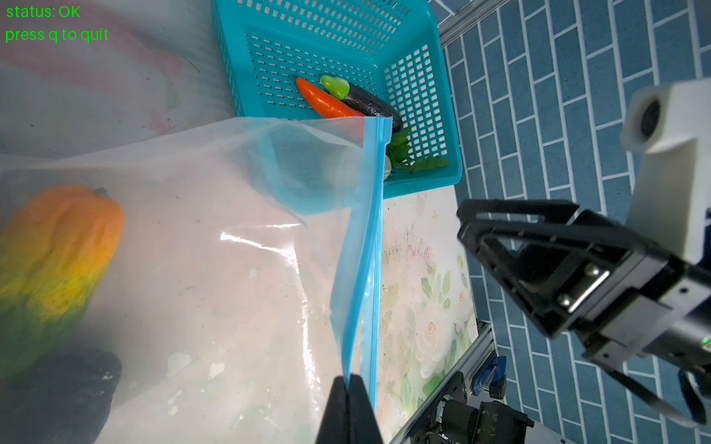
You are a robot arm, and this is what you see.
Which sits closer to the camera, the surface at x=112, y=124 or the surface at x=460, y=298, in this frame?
the surface at x=112, y=124

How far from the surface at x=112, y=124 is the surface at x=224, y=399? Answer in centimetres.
approximately 25.8 cm

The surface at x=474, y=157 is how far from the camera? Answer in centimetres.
approximately 65.9 cm

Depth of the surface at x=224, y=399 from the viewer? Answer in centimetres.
approximately 25.2 cm

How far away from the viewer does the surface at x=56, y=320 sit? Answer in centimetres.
approximately 17.7 cm

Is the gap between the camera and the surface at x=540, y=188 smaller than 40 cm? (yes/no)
no

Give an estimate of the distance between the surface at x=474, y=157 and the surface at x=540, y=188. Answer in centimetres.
approximately 16.9 cm

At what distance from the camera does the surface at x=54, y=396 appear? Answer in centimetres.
approximately 17.8 cm

